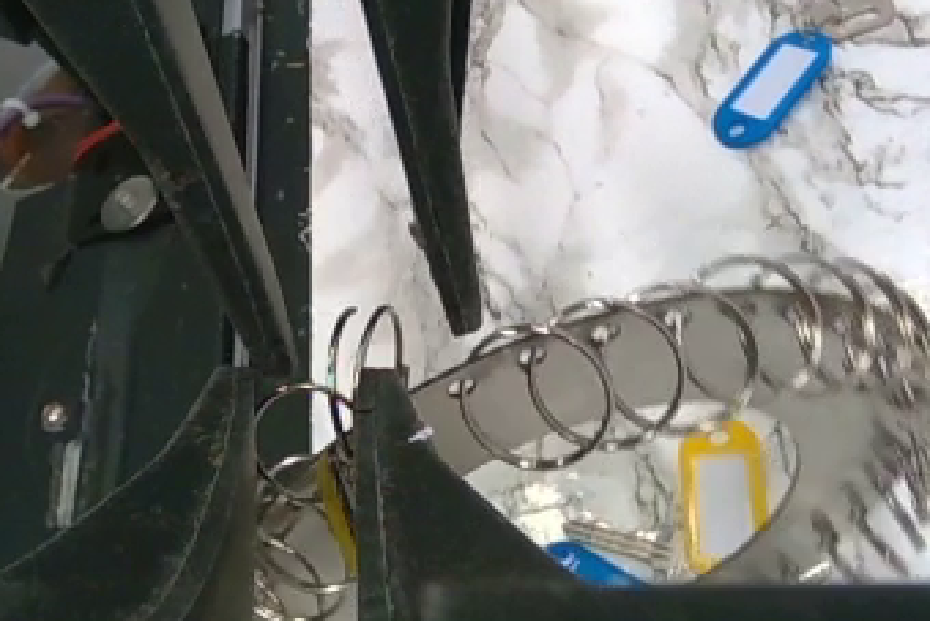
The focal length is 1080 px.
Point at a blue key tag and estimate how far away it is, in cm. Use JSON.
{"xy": [797, 56], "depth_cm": 35.4}
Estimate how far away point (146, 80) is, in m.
0.14
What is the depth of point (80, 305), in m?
0.46
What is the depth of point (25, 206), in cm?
52.1
